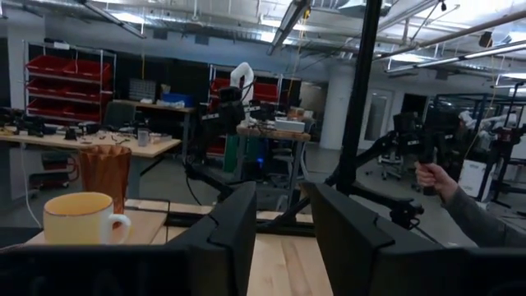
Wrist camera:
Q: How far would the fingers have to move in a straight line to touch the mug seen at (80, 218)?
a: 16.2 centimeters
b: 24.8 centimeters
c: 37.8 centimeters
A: c
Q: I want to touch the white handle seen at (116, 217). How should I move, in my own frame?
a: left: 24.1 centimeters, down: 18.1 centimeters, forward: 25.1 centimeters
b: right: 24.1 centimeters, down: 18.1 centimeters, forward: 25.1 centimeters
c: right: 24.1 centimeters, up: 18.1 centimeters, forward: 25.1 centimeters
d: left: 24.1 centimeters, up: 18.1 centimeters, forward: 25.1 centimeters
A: a
